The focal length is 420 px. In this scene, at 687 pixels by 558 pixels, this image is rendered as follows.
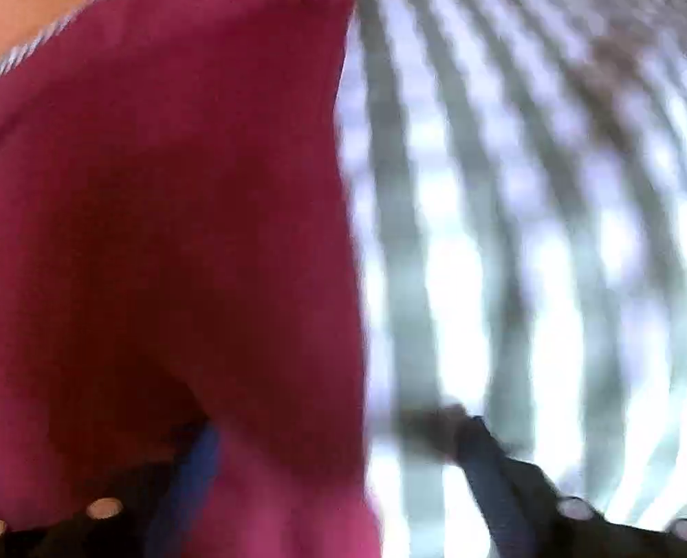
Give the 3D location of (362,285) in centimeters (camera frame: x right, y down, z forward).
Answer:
(0.6, 0.2, 14.0)

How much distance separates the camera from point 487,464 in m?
0.086

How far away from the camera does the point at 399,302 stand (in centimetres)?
13.4

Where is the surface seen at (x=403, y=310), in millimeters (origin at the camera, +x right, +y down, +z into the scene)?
(19, 10, 133)

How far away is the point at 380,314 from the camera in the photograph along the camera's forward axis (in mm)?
134

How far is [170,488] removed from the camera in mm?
74

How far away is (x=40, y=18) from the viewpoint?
460mm

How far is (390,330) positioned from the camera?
0.432 feet

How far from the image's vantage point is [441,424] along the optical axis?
0.382 ft

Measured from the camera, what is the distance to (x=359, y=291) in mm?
139

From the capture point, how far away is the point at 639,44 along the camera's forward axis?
166 mm
